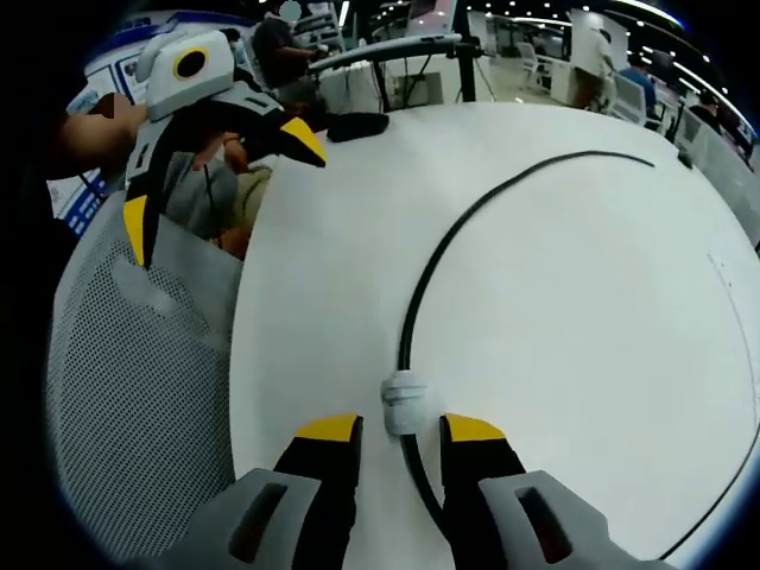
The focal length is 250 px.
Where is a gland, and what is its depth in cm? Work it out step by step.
Position in the image: (403, 404)
Edges: (382, 404), (423, 404)
Span in the image = 423 − 382 = 41 px
Actual span ≈ 2.2 cm
Distance = focal length × actual span / span in the image = 250 × 2.2 / 41 = 13.4 cm
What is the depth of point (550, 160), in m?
0.23
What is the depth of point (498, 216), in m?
0.19
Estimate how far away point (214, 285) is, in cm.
20.2
